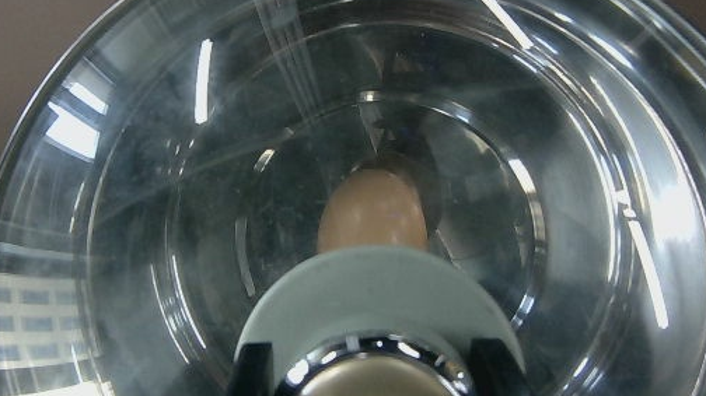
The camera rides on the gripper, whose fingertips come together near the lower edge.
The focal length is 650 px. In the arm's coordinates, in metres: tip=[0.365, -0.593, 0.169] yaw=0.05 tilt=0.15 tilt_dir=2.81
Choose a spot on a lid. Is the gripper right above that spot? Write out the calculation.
Lid: at (584, 139)
Going straight down, the gripper lands at: (370, 377)
Error right in the picture ~ 0.074 m
Error up in the picture ~ 0.054 m
Picture right, in the arm's axes = (cos(yaw), sin(yaw)) = (cos(0.05), sin(0.05)) = (0.999, 0.050)
Picture up, in the arm's axes = (-sin(yaw), cos(yaw)) = (-0.050, 0.999)
Move = error right * picture right + error up * picture up = 0.074 * (0.999, 0.050) + 0.054 * (-0.050, 0.999) = (0.071, 0.058) m
New position = tip + move = (0.365, -0.593) + (0.071, 0.058) = (0.436, -0.535) m
Length of the move = sqrt(0.071**2 + 0.058**2) = 0.092 m
Lined up (within 0.02 m)? 0.092 >= 0.02, so no
